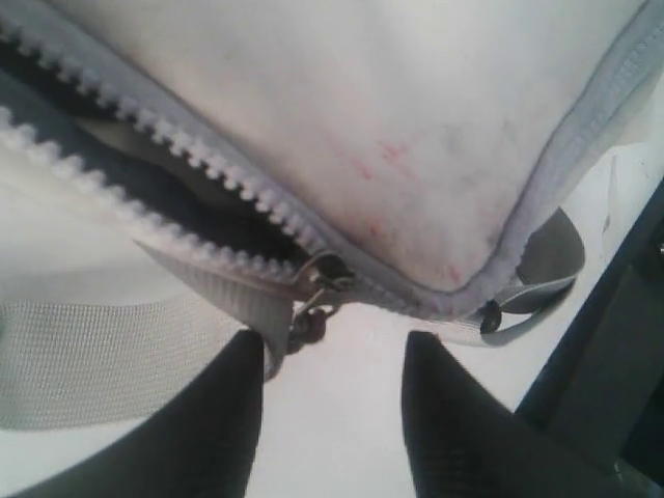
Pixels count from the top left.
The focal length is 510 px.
To line the hand up with the grey teeth seen at (191, 146), how far left or right, and how far up or down? A rough figure will do.

0.03 m to the left, 0.05 m up

How far is the small metal zip slider seen at (329, 278) from the end of the gripper fingers? A rough figure will do.

0.02 m

From where this photo was taken, how far away is the grey teeth seen at (191, 146)? A rough figure will do.

0.10 m

